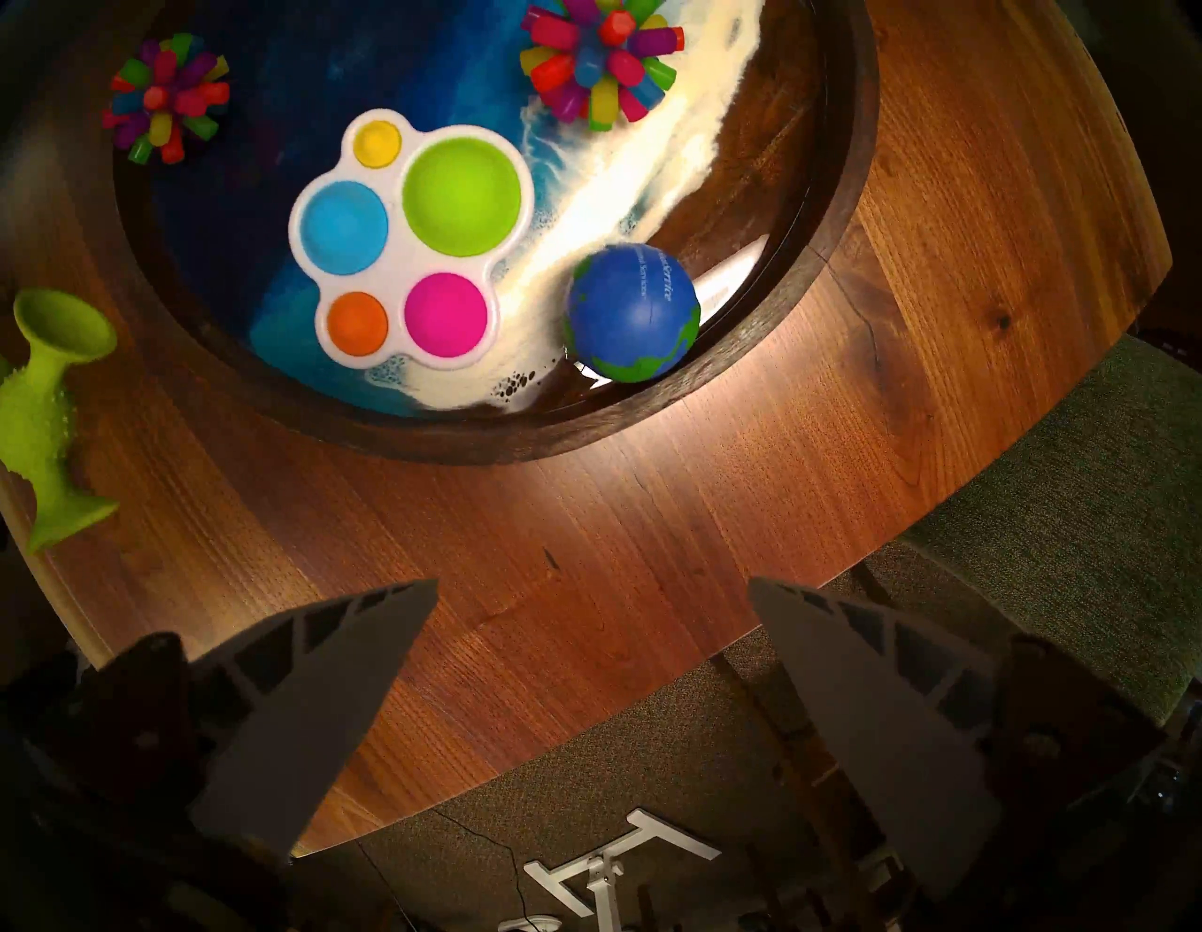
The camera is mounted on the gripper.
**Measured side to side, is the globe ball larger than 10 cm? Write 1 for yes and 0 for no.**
0

